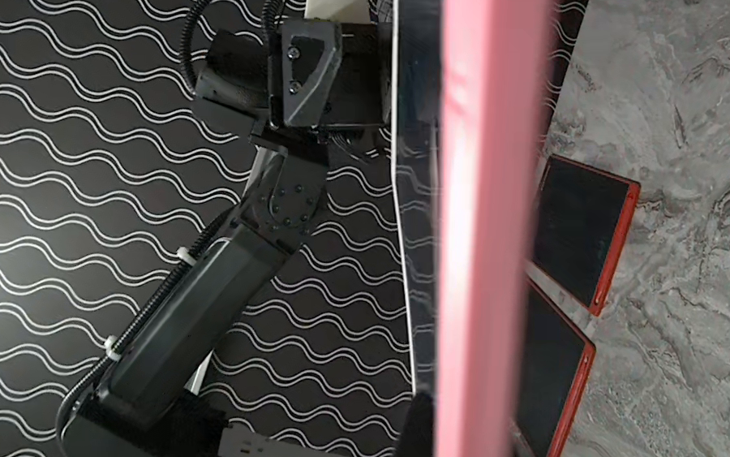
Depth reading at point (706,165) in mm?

About 480 millimeters.

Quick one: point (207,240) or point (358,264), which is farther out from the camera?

Point (358,264).

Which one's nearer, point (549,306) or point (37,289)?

Point (549,306).

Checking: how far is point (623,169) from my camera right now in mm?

About 612 millimeters.

